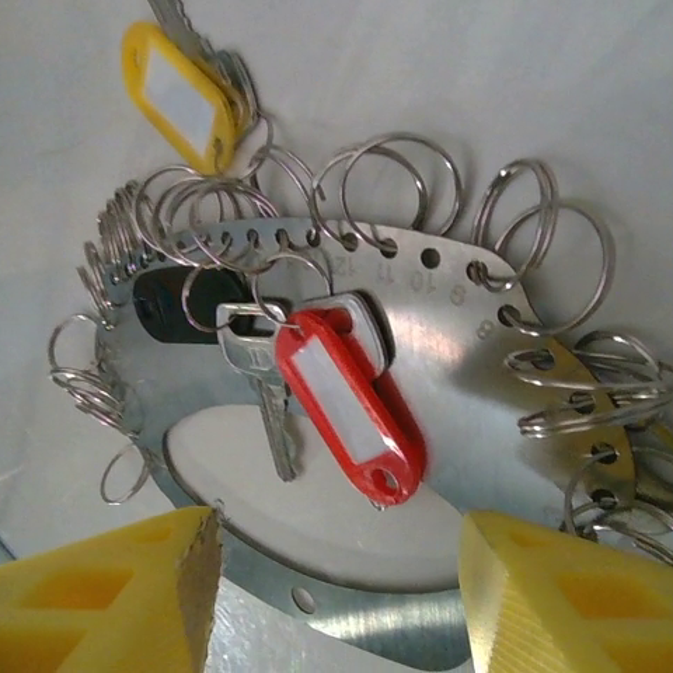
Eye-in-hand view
To bring the red-tagged key at column 327, row 372 toward the yellow tag at column 184, row 104, should the gripper drag it rightward in the image? no
Starting above the red-tagged key at column 327, row 372, does the gripper need to move left in the image to reach the yellow tag at column 184, row 104? yes
